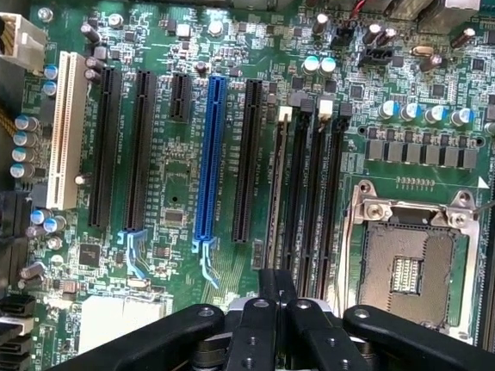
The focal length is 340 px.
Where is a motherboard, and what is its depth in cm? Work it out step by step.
Pixel: (242, 141)
Opposite edges: (18, 183), (491, 184)
Size in the image = √((491 - 18)² + (184 - 183)²) = 473 px
Real size ≈ 27.2 cm
Depth = focal length × real size / size in the image = 340 × 27.2 / 473 = 19.6 cm
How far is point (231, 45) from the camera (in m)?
0.19
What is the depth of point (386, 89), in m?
0.19
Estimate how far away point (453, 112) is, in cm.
19.0
